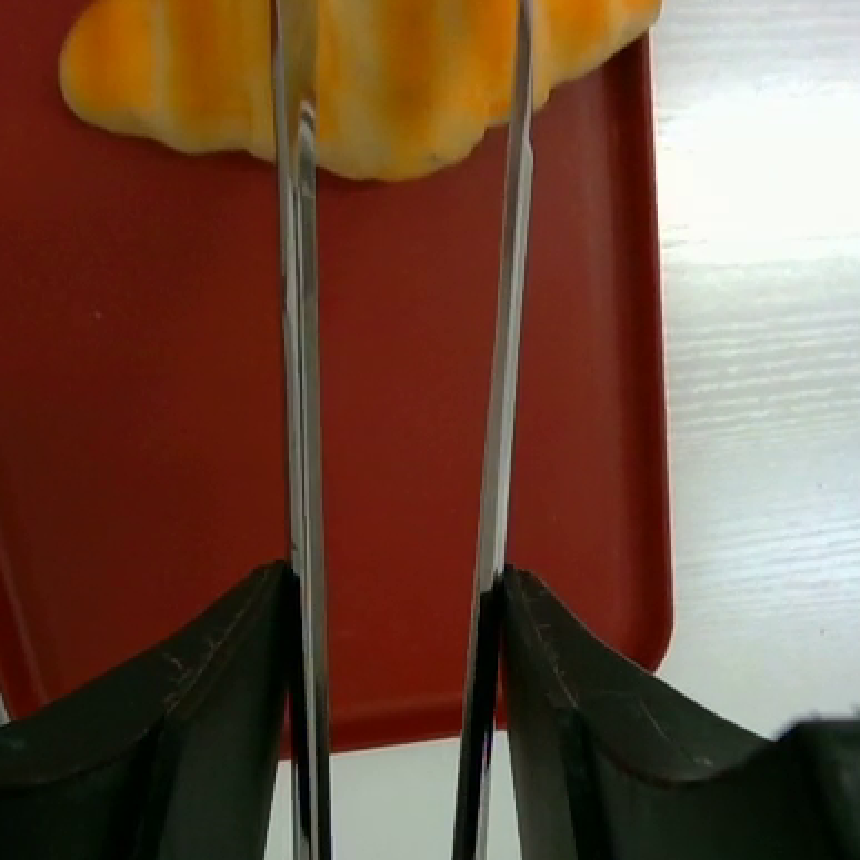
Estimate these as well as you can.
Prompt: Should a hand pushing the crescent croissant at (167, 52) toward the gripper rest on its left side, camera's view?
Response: yes

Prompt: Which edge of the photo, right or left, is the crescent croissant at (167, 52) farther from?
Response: right

